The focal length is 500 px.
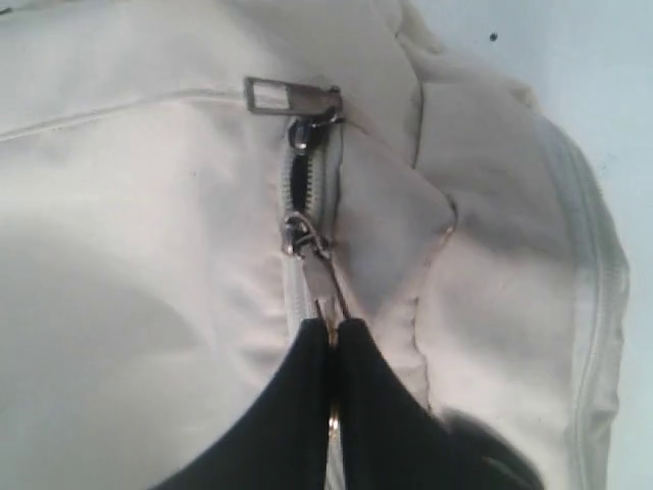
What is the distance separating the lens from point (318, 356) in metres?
0.096

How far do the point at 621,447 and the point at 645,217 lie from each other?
14.1 centimetres

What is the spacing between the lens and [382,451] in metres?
0.067

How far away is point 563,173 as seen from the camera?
6.45 inches

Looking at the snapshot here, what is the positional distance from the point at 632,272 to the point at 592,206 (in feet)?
0.555

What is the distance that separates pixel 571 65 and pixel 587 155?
0.171 feet

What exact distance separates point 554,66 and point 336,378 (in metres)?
0.263

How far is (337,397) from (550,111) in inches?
10.04

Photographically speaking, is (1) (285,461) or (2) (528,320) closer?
(1) (285,461)

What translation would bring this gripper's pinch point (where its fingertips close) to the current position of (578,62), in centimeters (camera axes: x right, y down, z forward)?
(14.3, -12.3, 17.0)

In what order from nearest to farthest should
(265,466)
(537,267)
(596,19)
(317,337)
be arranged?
(265,466) < (317,337) < (537,267) < (596,19)

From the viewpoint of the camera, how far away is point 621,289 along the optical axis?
157mm

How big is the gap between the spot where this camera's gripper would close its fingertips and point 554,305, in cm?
8.0

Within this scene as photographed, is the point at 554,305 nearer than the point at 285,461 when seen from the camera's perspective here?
No

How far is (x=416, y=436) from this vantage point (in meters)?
0.071

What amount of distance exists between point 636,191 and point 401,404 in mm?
271

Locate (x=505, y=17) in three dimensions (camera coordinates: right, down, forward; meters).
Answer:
(0.105, -0.119, 0.296)

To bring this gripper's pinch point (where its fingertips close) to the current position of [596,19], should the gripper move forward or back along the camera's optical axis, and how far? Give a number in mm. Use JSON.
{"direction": "forward", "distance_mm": 165}

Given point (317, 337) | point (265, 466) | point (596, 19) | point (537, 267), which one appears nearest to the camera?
point (265, 466)

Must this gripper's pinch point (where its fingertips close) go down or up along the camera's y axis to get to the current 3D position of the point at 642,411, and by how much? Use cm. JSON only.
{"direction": "down", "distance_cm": 8.2}

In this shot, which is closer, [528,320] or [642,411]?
[528,320]

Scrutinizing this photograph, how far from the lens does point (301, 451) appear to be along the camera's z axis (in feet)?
0.222

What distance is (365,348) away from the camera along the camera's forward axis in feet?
0.326

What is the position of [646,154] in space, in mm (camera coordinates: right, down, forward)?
(181, -38, 286)

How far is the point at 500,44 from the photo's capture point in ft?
0.978

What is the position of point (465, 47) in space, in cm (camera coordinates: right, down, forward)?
(8.4, -10.5, 30.3)

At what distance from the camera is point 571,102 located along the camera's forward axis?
0.292m
